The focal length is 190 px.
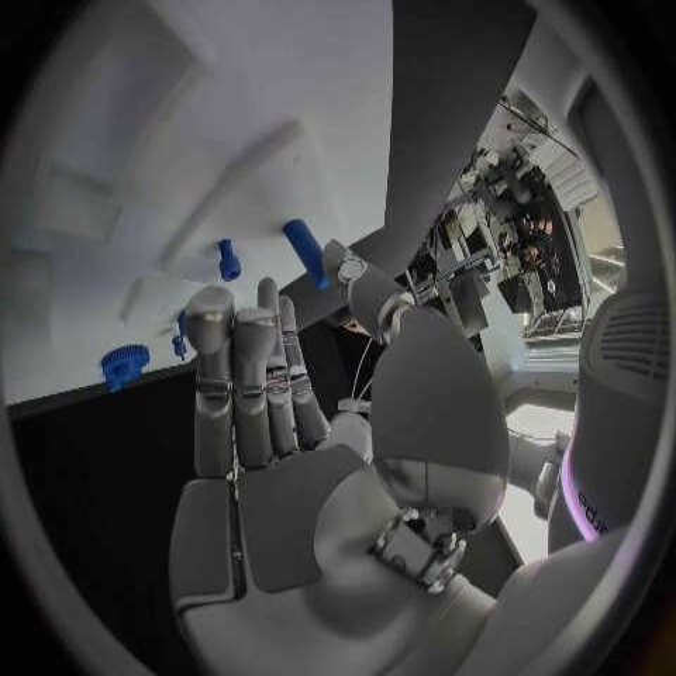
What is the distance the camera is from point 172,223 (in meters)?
0.073

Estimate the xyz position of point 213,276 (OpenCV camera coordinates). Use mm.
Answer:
(-97, -39, 133)

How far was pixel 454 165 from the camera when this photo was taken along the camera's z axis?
0.450ft

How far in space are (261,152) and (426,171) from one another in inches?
5.88

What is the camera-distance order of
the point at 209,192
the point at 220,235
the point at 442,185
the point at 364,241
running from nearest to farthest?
the point at 209,192
the point at 220,235
the point at 442,185
the point at 364,241

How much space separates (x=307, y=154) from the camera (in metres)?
0.082

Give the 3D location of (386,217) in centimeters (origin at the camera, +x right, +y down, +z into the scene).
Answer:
(6.3, -11.3, 20.1)

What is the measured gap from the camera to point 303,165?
0.284 ft

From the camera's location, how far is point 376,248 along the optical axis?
28.2 centimetres

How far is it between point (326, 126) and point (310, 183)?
1.32 inches

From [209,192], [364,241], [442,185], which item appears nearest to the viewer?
[209,192]

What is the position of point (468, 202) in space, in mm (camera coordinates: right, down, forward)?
(808, -645, 846)

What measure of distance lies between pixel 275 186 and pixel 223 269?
5.0 cm

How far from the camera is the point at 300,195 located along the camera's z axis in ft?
0.349

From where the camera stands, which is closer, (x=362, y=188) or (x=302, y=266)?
(x=362, y=188)

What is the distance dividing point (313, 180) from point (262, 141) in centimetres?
4.2

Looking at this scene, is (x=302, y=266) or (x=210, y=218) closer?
(x=210, y=218)

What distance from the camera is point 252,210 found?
0.097m

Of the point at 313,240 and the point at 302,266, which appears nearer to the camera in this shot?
the point at 313,240

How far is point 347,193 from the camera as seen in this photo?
5.03 inches

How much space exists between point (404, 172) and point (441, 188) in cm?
8.0

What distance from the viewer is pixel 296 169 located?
0.087m

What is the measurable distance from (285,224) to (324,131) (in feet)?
0.208
